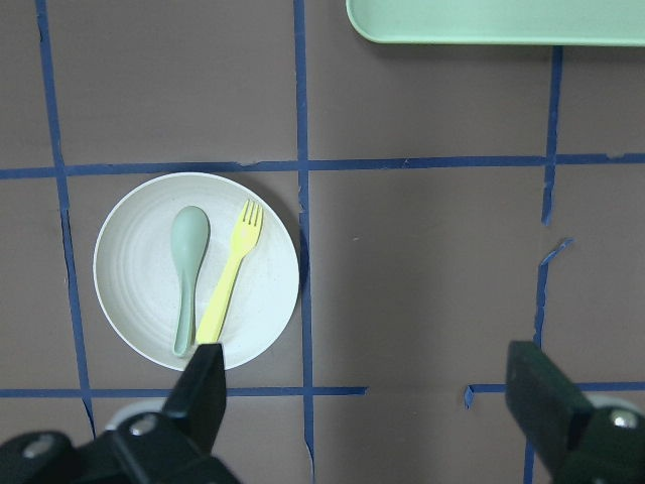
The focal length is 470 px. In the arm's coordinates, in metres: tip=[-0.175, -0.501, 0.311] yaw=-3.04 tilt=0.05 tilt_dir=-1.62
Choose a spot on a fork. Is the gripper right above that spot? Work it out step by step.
Fork: pixel (247, 227)
Going straight down, the gripper lands at: (347, 229)
Error right in the image ≈ -0.098 m
Error up in the image ≈ 0.005 m
Image right, in the arm's axes = (cos(yaw), sin(yaw)) = (cos(-3.04), sin(-3.04)) = (-0.995, -0.101)
Image up, in the arm's axes = (-sin(yaw), cos(yaw)) = (0.101, -0.995)
Move = error right × image right + error up × image up = -0.098 × (-0.995, -0.101) + 0.005 × (0.101, -0.995) = (0.098, 0.005) m
New position = tip + move = (-0.175, -0.501) + (0.098, 0.005) = (-0.077, -0.496) m
Length of the move = √(0.098² + 0.005²) = 0.098 m
Lined up (within 0.02 m)? 0.098 ≥ 0.02, so no
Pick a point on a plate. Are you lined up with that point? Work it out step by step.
Plate: pixel (135, 274)
Going straight down, the gripper lands at: (347, 229)
Error right in the image ≈ -0.213 m
Error up in the image ≈ -0.043 m
Image right, in the arm's axes = (cos(yaw), sin(yaw)) = (cos(-3.04), sin(-3.04)) = (-0.995, -0.101)
Image up, in the arm's axes = (-sin(yaw), cos(yaw)) = (0.101, -0.995)
Move = error right × image right + error up × image up = -0.213 × (-0.995, -0.101) + (-0.043) × (0.101, -0.995) = (0.208, 0.064) m
New position = tip + move = (-0.175, -0.501) + (0.208, 0.064) = (0.033, -0.437) m
Length of the move = √(0.208² + 0.064²) = 0.218 m
Lined up (within 0.02 m)? 0.218 ≥ 0.02, so no
